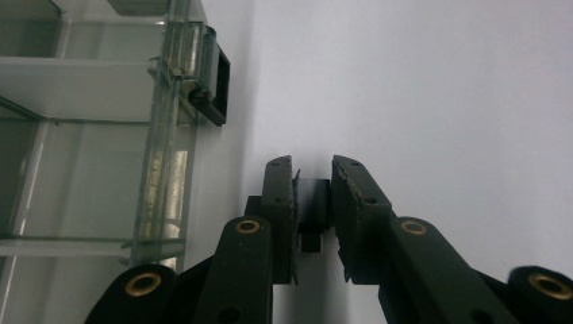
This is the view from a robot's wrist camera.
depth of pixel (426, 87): 12.6 cm.
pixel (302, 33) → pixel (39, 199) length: 12.6 cm.
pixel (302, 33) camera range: 13.1 cm.
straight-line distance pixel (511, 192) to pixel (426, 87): 5.5 cm.
